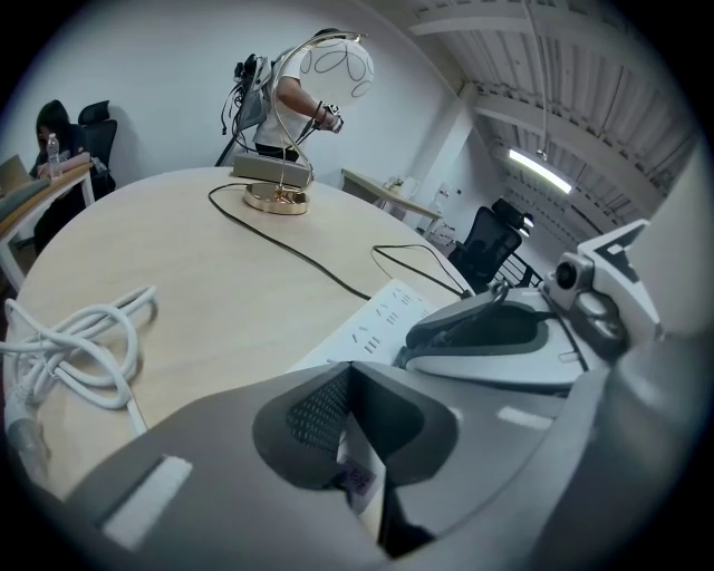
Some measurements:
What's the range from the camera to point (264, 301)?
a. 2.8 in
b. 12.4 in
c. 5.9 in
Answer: c.
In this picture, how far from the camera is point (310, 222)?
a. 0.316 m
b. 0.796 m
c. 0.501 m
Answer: a.
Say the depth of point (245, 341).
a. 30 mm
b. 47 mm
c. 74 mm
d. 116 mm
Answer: d.
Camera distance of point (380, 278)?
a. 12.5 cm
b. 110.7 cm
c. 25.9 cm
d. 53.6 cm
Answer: c.
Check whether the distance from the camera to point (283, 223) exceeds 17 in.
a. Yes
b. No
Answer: b.
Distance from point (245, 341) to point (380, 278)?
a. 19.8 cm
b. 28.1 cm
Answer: a.
